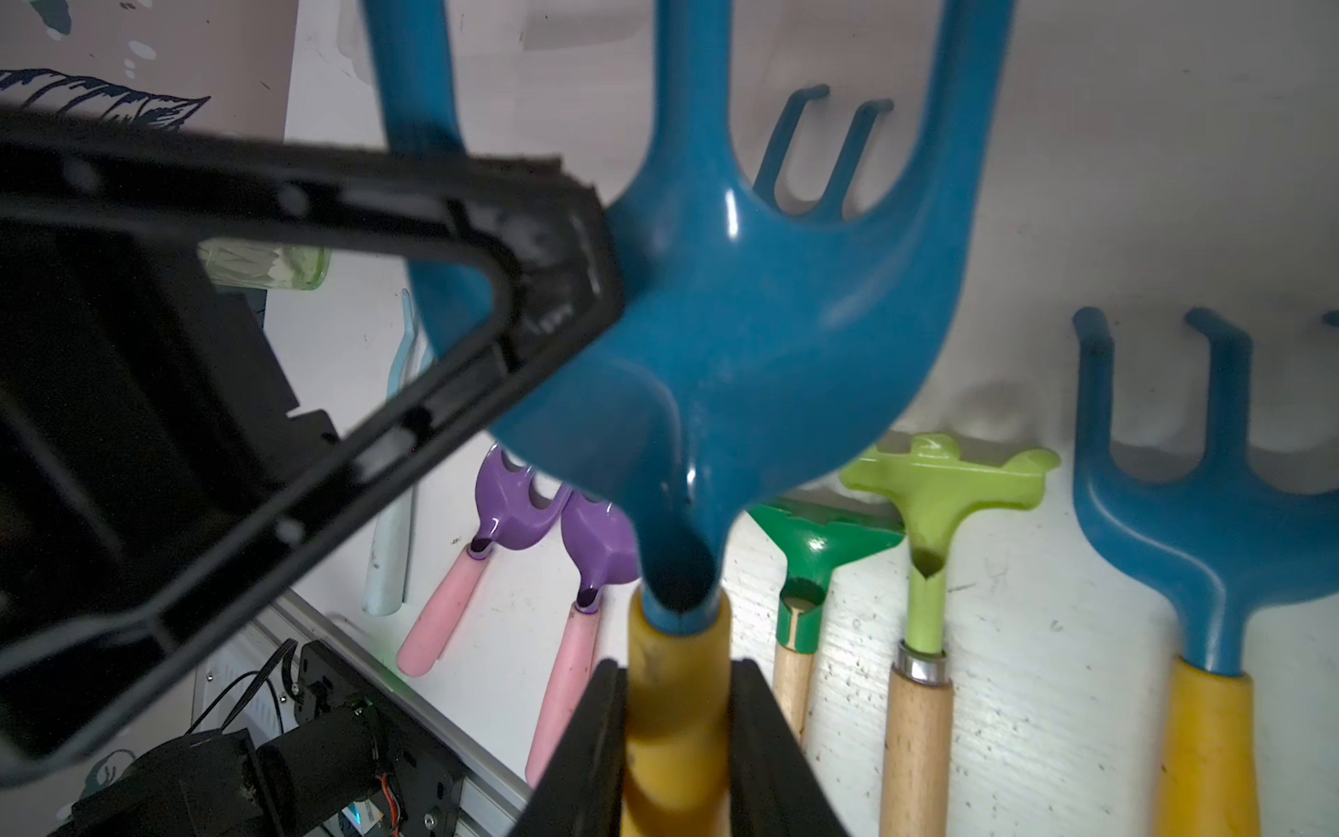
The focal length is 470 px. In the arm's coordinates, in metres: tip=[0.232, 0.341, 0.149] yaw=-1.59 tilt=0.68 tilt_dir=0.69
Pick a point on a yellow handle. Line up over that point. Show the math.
Yellow handle: pixel (676, 777)
Where the gripper would land: (670, 683)
Gap right in the image ≈ 0.010 m
Gap up in the image ≈ -0.005 m
Image right, in the arm's axes = (cos(yaw), sin(yaw)) = (cos(-1.59), sin(-1.59)) = (-0.019, -1.000)
Image up, in the arm's axes = (-sin(yaw), cos(yaw)) = (1.000, -0.019)
Move = gap right · image right + gap up · image up = 0.010 · (-0.019, -1.000) + (-0.005) · (1.000, -0.019) = (-0.005, -0.010) m
Goal = tip + move = (0.232, 0.341) + (-0.005, -0.010) = (0.227, 0.331) m
Distance to move = √((-0.005)² + (-0.010)²) = 0.011 m
Lined up before the move (within 0.02 m)? 0.011 < 0.02, so yes
